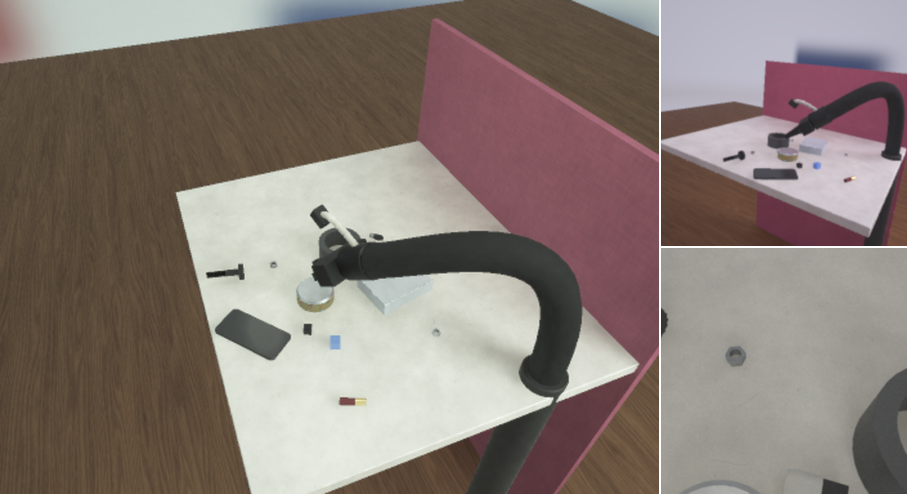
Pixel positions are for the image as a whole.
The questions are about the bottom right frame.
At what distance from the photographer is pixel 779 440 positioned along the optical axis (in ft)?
0.735

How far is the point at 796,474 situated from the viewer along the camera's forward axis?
0.642ft

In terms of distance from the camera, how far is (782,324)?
11.22 inches

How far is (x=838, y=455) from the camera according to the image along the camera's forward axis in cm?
22.2

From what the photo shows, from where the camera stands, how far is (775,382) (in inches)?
9.87

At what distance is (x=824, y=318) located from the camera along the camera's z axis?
0.961 ft

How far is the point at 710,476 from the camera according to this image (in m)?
0.206

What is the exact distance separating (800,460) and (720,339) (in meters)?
0.131

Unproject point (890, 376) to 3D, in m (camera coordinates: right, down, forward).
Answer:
(0.092, 0.005, 0.262)

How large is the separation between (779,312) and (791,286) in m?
0.040

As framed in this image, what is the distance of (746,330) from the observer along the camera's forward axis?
278 mm

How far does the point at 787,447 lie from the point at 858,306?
6.49 inches

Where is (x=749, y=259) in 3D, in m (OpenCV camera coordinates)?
(-0.040, -0.128, 0.333)
